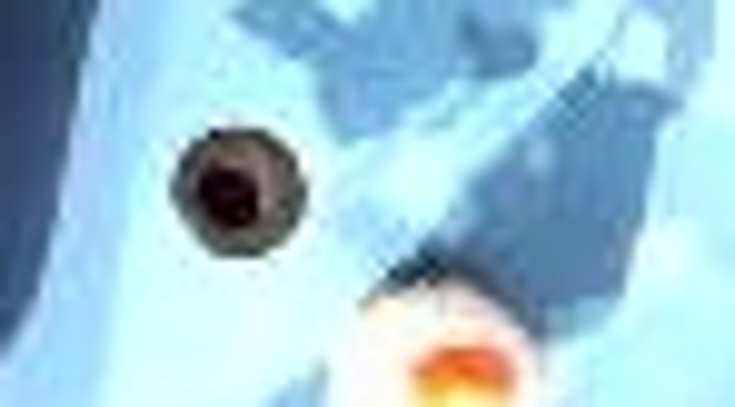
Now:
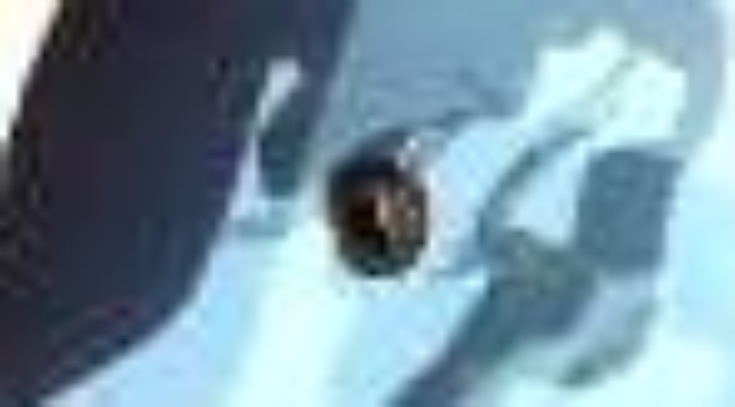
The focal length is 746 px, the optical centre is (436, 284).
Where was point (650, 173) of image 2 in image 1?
[589, 99]
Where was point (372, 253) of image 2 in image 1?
[238, 224]
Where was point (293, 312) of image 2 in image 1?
[165, 301]
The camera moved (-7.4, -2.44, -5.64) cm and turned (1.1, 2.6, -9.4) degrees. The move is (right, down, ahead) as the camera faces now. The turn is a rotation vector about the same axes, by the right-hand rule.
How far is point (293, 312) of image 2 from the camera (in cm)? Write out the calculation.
Same point in image 1: (165, 301)
Lens distortion: too large to triangulate
Depth by eye ≈ 42.0 cm
